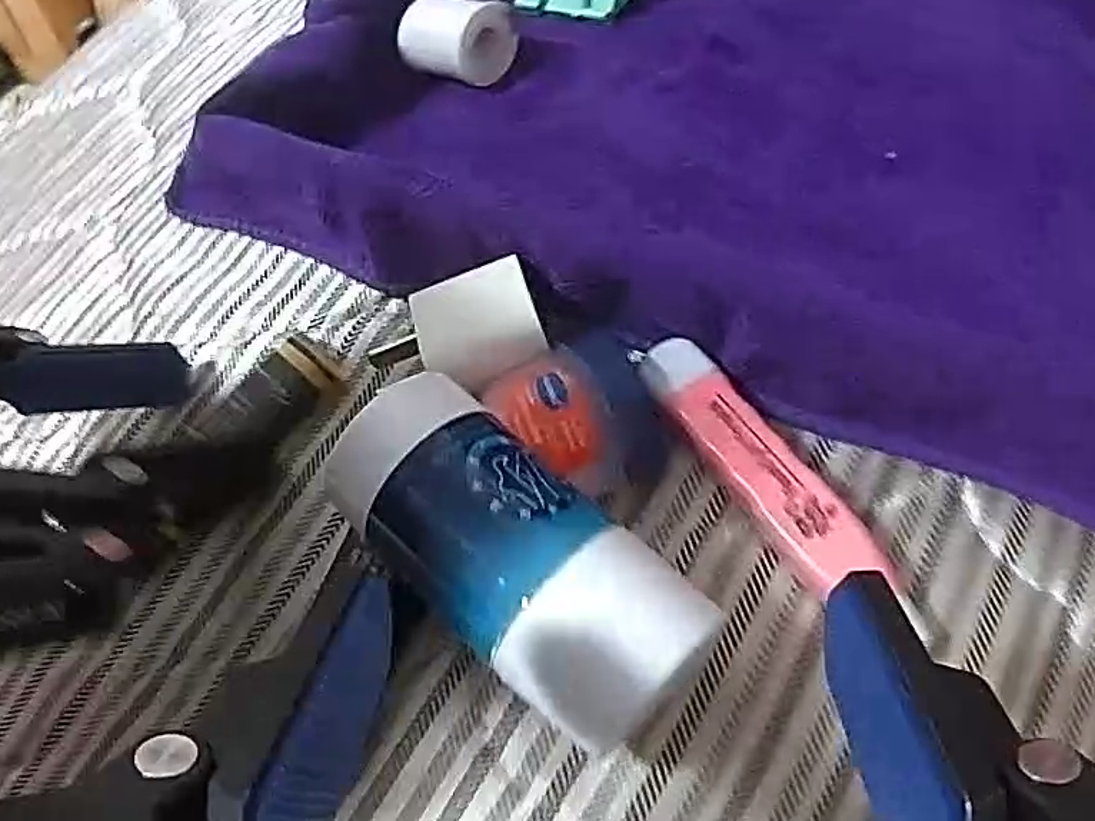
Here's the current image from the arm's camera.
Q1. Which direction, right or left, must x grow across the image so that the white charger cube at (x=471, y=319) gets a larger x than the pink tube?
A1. left

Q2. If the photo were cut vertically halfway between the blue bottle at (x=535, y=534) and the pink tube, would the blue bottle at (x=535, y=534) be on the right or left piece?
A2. left

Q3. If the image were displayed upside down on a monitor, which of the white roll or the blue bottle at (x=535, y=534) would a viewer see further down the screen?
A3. the white roll

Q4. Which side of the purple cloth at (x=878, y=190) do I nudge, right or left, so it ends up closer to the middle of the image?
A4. right

